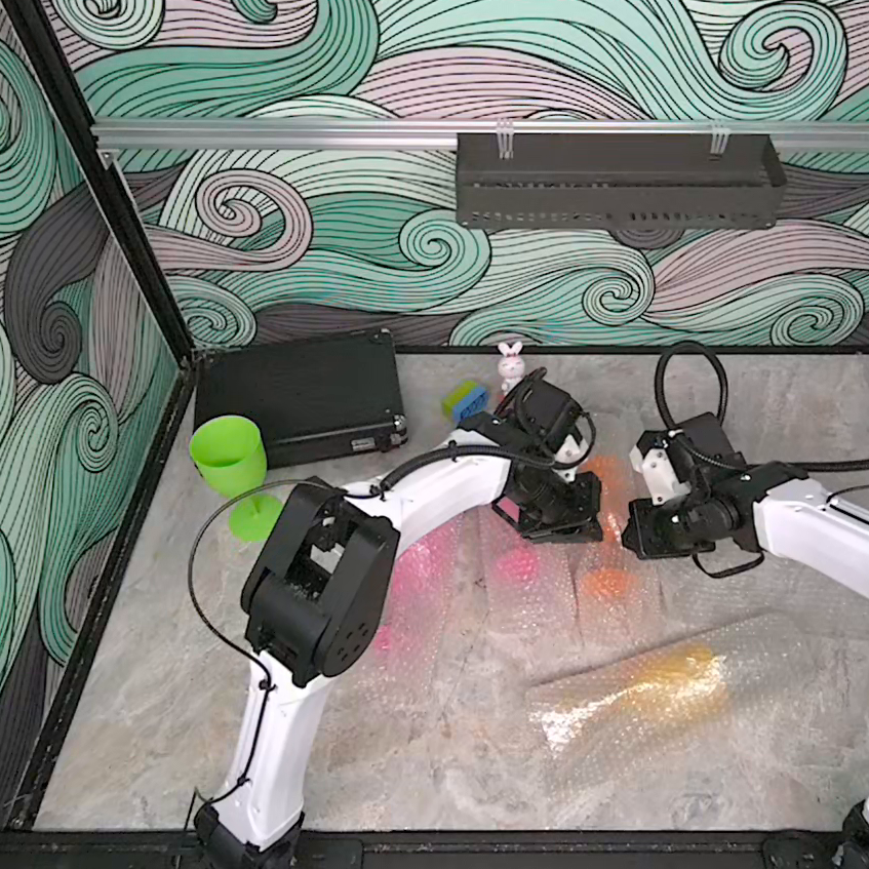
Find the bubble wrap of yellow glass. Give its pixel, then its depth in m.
(749, 697), 0.803 m
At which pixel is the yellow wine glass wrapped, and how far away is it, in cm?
(690, 682), 79.5 cm
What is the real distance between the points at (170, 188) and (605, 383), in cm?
70.6
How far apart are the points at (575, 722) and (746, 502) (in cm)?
30.7
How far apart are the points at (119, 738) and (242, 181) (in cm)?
72.2
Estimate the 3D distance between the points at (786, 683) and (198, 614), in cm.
61.1
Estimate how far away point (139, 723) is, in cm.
85.1
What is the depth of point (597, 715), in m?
0.782
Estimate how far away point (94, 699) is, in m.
0.872
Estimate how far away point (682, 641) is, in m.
0.844
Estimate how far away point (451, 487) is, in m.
0.639
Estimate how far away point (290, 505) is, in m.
0.563
